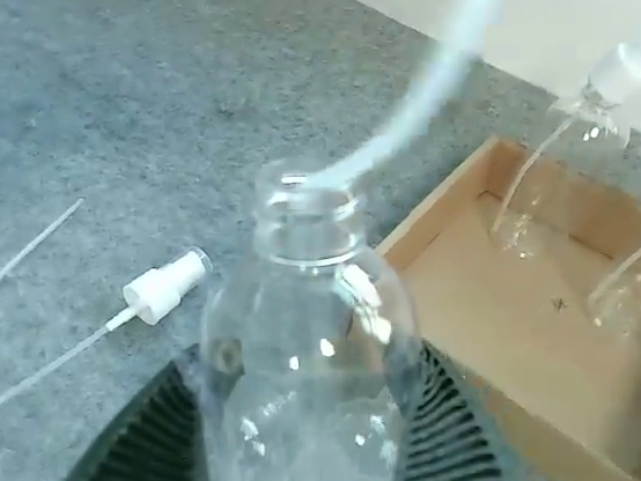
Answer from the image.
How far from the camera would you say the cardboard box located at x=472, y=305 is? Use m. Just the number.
0.277

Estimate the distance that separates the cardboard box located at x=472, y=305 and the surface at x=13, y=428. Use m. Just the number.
0.221

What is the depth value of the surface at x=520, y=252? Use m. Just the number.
0.304

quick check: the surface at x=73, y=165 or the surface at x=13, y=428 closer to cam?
surface at x=13, y=428

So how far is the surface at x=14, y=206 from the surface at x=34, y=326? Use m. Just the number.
0.087

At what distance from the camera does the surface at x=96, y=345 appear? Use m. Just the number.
0.247

